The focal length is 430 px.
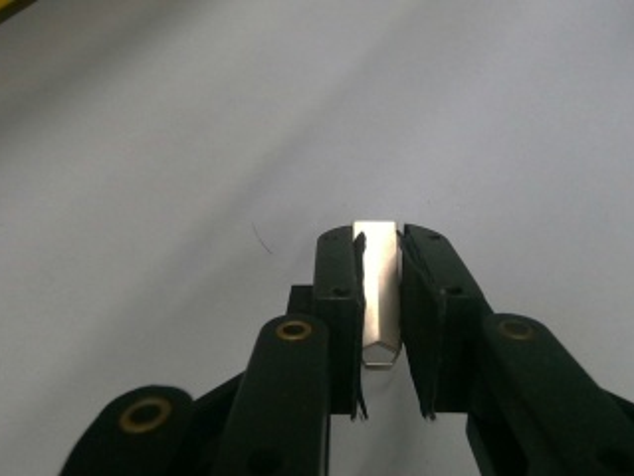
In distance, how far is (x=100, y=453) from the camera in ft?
0.173

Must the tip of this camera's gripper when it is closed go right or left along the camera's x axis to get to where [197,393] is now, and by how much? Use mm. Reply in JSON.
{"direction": "left", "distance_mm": 46}

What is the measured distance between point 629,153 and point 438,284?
0.121m

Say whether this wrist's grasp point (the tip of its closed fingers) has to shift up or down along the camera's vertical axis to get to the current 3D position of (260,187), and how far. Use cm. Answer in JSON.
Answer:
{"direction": "up", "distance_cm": 2.4}

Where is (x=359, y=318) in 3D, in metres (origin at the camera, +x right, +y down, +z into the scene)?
(0.008, 0.015, 0.078)

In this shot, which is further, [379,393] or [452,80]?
[452,80]

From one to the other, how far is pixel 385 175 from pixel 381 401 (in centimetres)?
7.1

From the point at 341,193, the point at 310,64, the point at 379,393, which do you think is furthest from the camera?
the point at 310,64

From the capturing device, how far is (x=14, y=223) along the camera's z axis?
134 millimetres

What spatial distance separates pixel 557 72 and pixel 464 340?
0.138 meters

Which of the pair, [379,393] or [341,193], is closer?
[379,393]

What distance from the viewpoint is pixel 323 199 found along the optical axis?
0.139 metres

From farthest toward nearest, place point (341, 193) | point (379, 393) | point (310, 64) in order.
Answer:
point (310, 64)
point (341, 193)
point (379, 393)

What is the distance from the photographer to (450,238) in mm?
134

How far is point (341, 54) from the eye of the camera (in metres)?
0.163

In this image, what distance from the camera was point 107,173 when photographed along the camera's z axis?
14.1 cm

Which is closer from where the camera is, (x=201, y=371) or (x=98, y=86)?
(x=201, y=371)

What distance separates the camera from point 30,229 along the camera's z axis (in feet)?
0.437

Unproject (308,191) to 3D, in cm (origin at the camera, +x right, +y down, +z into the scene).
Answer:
(-0.3, -1.5, 14.0)

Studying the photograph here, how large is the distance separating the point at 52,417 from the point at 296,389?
8.9 cm

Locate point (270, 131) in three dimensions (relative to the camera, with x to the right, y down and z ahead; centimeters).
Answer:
(-1.6, -3.6, 14.8)

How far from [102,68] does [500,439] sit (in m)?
0.168

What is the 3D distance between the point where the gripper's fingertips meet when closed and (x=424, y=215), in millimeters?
35

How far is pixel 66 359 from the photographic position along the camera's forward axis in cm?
11.8

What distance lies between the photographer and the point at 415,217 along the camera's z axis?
137mm

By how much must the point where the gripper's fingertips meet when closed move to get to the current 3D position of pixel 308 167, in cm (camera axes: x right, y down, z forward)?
(-1.7, -3.1, 3.0)
